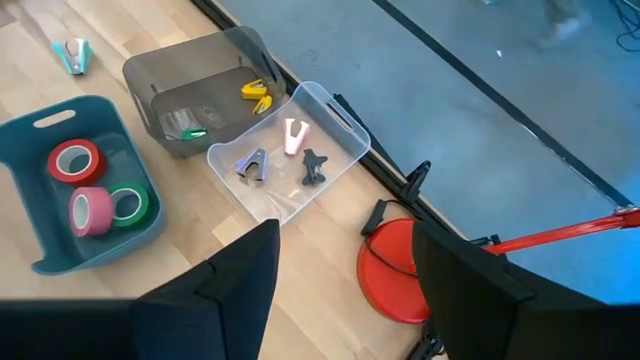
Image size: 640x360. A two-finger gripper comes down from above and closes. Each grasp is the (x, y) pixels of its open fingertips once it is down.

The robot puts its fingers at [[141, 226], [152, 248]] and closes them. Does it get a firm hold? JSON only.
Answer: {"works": true}

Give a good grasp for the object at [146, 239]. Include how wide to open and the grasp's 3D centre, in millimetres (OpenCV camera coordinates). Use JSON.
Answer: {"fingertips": [[136, 230], [149, 249]], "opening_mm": 30, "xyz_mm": [-215, 75, 396]}

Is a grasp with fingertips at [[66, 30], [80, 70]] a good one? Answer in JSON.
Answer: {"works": false, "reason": "finger_hits_object"}

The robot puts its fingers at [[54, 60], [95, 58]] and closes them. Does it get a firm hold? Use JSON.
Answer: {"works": true}

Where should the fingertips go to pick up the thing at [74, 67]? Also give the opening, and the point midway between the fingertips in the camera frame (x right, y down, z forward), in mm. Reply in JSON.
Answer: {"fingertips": [[58, 65], [99, 46]], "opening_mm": 66, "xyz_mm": [-380, -196, 511]}

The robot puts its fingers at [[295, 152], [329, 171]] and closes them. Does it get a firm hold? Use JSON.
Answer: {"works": true}

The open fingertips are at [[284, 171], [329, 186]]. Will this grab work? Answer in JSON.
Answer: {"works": false, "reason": "slips"}

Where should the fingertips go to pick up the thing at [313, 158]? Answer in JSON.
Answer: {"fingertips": [[290, 155], [334, 170]]}

